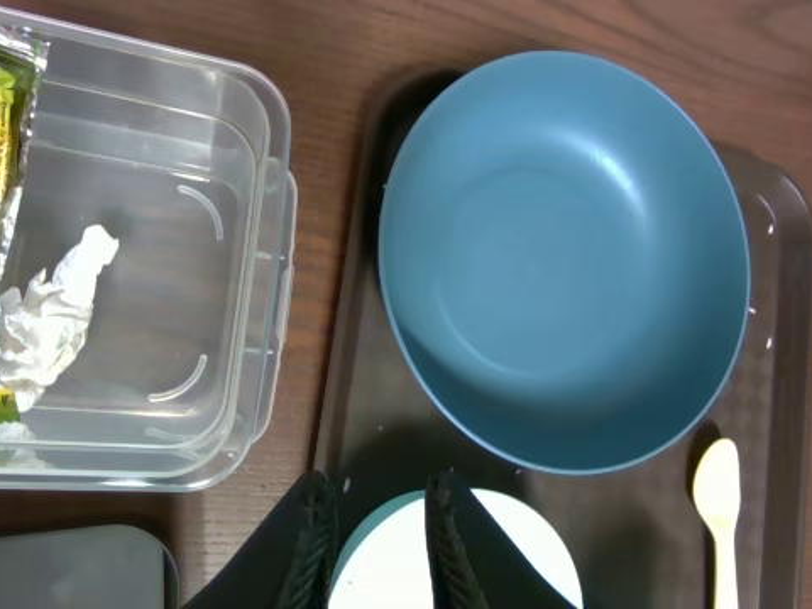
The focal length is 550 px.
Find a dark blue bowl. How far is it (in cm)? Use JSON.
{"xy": [565, 279], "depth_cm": 31.3}
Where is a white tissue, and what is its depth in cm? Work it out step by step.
Location: (46, 315)
Endpoints: (27, 287), (85, 339)
Apparent span = √((85 − 27)² + (339 − 287)²) = 78 px
True span ≈ 2.9 cm
Distance = focal length × true span ÷ apparent span = 550 × 2.9 ÷ 78 = 20.4 cm
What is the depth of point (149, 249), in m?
0.257
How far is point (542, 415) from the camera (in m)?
0.291
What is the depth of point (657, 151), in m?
0.300
